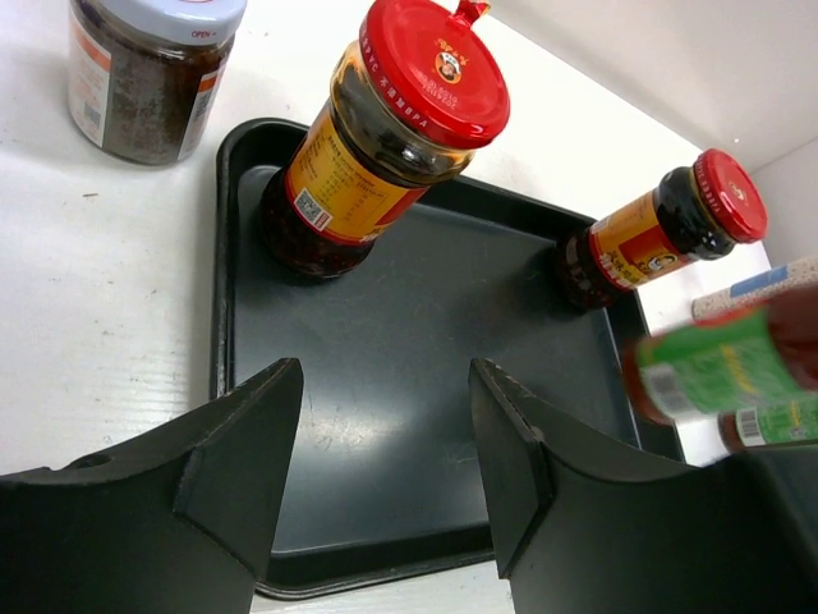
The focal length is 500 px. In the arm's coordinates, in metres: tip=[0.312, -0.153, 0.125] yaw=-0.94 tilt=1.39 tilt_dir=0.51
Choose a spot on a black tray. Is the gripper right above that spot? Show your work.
Black tray: at (385, 504)
Going straight down, the gripper lands at: (259, 442)
Gap right in the picture ~ 0.070 m
Gap up in the picture ~ -0.024 m
Picture right, in the arm's axes = (cos(yaw), sin(yaw)) = (cos(-0.94), sin(-0.94)) = (0.590, -0.808)
Picture up, in the arm's axes = (-sin(yaw), cos(yaw)) = (0.808, 0.590)
Move = gap right * picture right + gap up * picture up = 0.070 * (0.590, -0.808) + (-0.024) * (0.808, 0.590) = (0.022, -0.071) m
New position = tip + move = (0.312, -0.153) + (0.022, -0.071) = (0.334, -0.224) m
Distance to move = sqrt(0.022**2 + (-0.071)**2) = 0.074 m
Lined up (within 0.02 m)? 0.074 >= 0.02, so no
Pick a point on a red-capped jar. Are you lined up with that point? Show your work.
Red-capped jar: at (418, 95)
Going straight down, the gripper lands at: (259, 442)
Gap right in the picture ~ -0.004 m
Gap up in the picture ~ 0.090 m
Picture right, in the arm's axes = (cos(yaw), sin(yaw)) = (cos(-0.94), sin(-0.94)) = (0.590, -0.808)
Picture up, in the arm's axes = (-sin(yaw), cos(yaw)) = (0.808, 0.590)
Move = gap right * picture right + gap up * picture up = -0.004 * (0.590, -0.808) + 0.090 * (0.808, 0.590) = (0.070, 0.056) m
New position = tip + move = (0.312, -0.153) + (0.070, 0.056) = (0.382, -0.097) m
Distance to move = sqrt(0.070**2 + 0.056**2) = 0.090 m
Lined up (within 0.02 m)? 0.090 >= 0.02, so no
